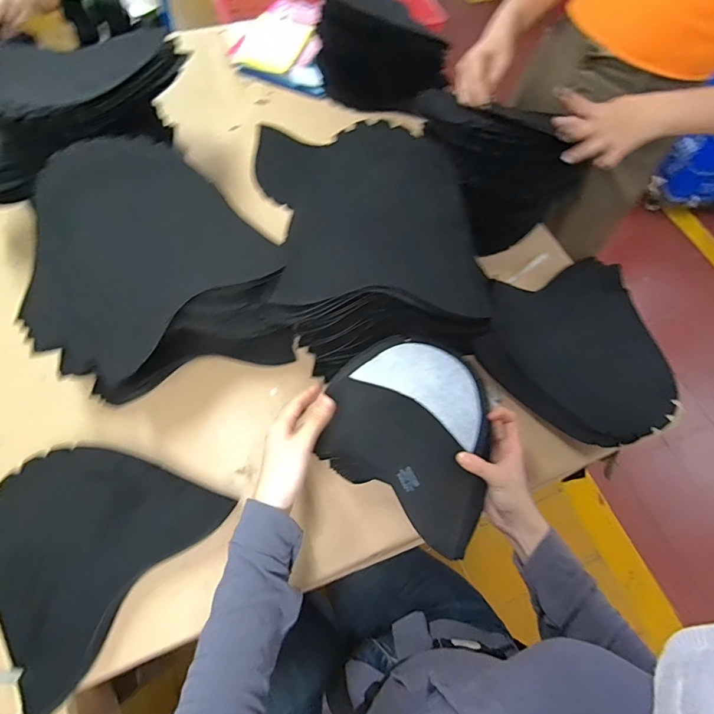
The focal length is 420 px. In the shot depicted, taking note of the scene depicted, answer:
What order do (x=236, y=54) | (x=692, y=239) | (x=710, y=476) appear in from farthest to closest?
(x=692, y=239), (x=710, y=476), (x=236, y=54)

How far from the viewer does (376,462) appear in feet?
1.521

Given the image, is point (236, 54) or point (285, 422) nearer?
point (285, 422)

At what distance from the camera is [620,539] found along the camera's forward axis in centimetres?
118.0

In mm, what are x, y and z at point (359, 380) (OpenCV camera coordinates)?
(3, 29, 512)

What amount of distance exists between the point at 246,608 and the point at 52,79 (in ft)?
2.214

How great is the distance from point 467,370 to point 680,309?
1.521 m

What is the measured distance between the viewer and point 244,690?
0.344 metres

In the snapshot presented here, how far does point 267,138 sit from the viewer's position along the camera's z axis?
811 millimetres

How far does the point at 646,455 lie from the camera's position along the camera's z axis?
1.261 metres

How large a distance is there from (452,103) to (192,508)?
2.158ft

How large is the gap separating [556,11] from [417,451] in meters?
0.687

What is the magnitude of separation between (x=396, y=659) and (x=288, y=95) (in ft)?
3.108

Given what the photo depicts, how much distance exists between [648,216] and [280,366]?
67.66 inches

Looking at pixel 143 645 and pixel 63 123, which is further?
pixel 63 123

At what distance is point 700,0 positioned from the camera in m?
0.492

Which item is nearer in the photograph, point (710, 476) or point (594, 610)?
point (594, 610)

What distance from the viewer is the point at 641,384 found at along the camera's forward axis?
56.1 cm

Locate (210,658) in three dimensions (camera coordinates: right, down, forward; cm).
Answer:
(-12.2, 25.1, 34.8)

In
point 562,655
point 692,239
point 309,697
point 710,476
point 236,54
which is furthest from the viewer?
point 692,239

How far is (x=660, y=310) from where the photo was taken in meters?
1.582

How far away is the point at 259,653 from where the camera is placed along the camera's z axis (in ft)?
1.179

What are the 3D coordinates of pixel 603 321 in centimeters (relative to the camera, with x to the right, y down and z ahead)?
(36.3, -5.3, 61.4)
